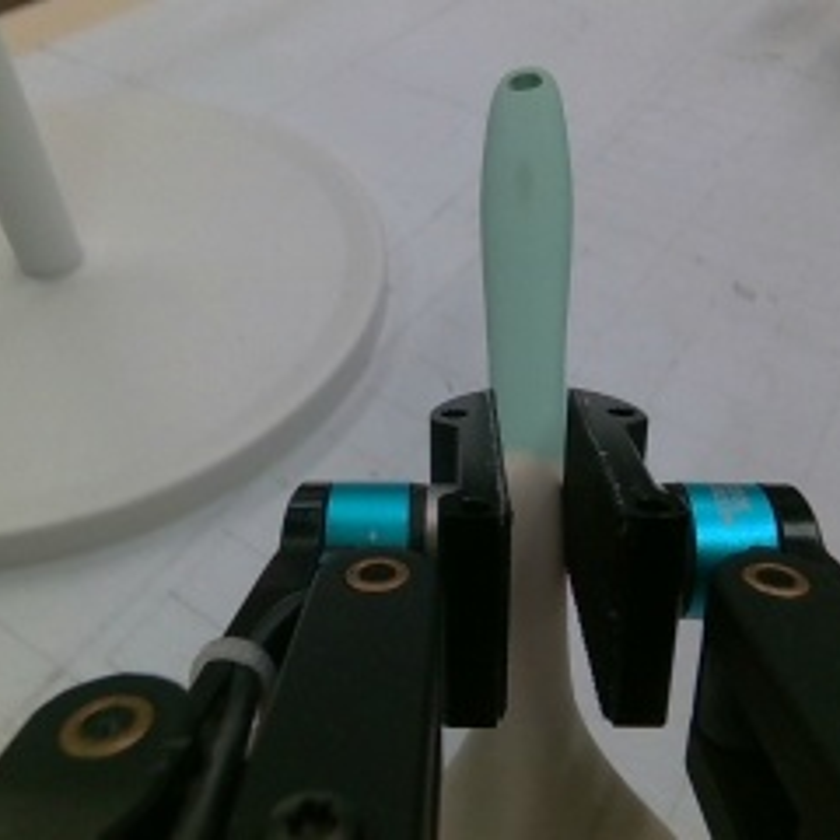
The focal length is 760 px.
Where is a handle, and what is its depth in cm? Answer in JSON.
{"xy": [523, 246], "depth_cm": 11.8}
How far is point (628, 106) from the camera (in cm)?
34.9
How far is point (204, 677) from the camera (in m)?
0.063
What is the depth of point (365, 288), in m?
0.238
